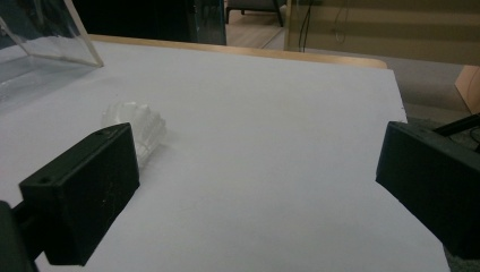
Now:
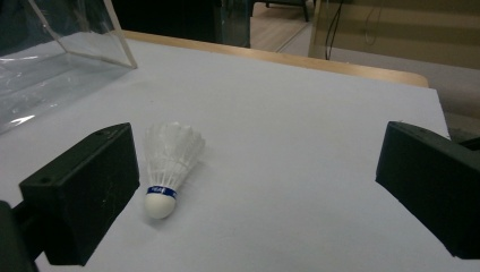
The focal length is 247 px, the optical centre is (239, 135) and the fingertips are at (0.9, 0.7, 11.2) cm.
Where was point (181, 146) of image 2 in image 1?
[139, 125]
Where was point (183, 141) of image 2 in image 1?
[141, 119]
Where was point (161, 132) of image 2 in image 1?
[117, 112]
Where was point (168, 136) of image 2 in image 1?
[124, 115]
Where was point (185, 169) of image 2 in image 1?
[144, 149]
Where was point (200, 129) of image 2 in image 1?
[160, 111]
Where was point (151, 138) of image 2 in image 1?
[107, 119]
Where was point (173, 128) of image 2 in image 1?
[130, 107]
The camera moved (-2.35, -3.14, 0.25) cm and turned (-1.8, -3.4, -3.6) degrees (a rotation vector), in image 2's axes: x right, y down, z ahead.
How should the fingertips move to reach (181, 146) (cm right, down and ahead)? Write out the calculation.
Match in image 1: (139, 125)
Lens distortion: small
Corrected for the turn = (139, 125) rotated by (1.8, 3.4, 3.6) degrees = (157, 112)
Disparity in y = 112 - 146 = -34 px
Pixels from centre = 112 - 135 = -23 px
Depth = (focal length * move down - pixels from centre * move ahead) / disparity = (247 * (-3.14) - (-23) * 0.25) / (-34) = (-775.58 - (-5.75)) / (-34) = -769.83 / (-34) = 22.6 cm
Right of the camera = (x - centre x) * depth / focal length = (181 - 239) * 22.6 / 247 = -5.3 cm
Down from the camera = (y - centre y) * depth / focal length = (146 - 135) * 22.6 / 247 = 1.0 cm
Offset = (right, down, depth) - fingertips = (-5.3, 1.0, 22.6) - (0.9, 0.7, 11.2) = (-6.2, 0.3, 11.4) cm
Would the fingertips close on that exact spot? no
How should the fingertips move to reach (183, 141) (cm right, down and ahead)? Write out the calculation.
Match in image 1: (141, 119)
Lens distortion: small
Corrected for the turn = (141, 119) rotated by (1.8, 3.4, 3.6) degrees = (159, 106)
Disparity in y = 106 - 141 = -35 px
Pixels from centre = 106 - 135 = -29 px
Depth = (focal length * move down - pixels from centre * move ahead) / disparity = (247 * (-3.14) - (-29) * 0.25) / (-35) = (-775.58 - (-7.25)) / (-35) = -768.33 / (-35) = 22.0 cm
Right of the camera = (x - centre x) * depth / focal length = (183 - 239) * 22.0 / 247 = -5.0 cm
Down from the camera = (y - centre y) * depth / focal length = (141 - 135) * 22.0 / 247 = 0.5 cm
Offset = (right, down, depth) - fingertips = (-5.0, 0.5, 22.0) - (0.9, 0.7, 11.2) = (-5.9, -0.2, 10.8) cm
Would the fingertips close on that exact spot? no
